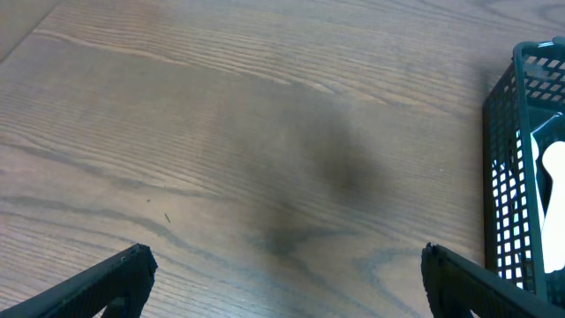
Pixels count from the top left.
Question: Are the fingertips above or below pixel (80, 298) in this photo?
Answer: Above

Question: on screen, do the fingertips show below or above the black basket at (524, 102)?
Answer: Below

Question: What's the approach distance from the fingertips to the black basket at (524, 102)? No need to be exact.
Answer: 0.21 meters

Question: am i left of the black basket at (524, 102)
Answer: Yes

